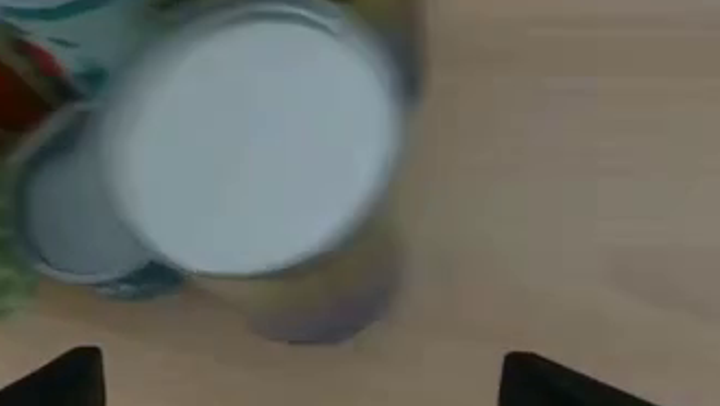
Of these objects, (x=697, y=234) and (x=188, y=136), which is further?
(x=697, y=234)

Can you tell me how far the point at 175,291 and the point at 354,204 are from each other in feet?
0.40

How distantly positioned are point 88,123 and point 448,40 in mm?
130

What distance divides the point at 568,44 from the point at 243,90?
0.15 m

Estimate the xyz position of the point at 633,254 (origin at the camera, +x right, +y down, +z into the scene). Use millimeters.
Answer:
(84, 17, 234)

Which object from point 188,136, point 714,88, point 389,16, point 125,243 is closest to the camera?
point 188,136

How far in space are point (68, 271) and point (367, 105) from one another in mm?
124

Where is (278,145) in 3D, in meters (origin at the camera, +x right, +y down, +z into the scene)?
(-0.017, -0.012, 0.147)

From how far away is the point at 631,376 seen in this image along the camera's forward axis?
222mm

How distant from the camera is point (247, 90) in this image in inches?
5.95

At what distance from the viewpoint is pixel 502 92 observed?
256mm

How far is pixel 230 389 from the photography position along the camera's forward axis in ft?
0.75

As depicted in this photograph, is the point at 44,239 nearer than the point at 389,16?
No

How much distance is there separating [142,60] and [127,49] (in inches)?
2.43

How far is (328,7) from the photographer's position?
155 millimetres

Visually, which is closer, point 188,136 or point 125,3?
point 188,136

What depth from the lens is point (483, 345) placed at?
228 millimetres

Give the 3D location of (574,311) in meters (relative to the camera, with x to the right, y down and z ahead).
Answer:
(0.066, 0.034, 0.229)

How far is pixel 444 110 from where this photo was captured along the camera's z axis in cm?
25.6

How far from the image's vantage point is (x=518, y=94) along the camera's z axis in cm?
25.6

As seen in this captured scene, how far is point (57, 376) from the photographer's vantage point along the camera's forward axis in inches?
3.37

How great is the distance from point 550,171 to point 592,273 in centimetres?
3.6

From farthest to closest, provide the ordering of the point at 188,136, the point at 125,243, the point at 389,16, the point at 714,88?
the point at 714,88 > the point at 125,243 > the point at 389,16 > the point at 188,136
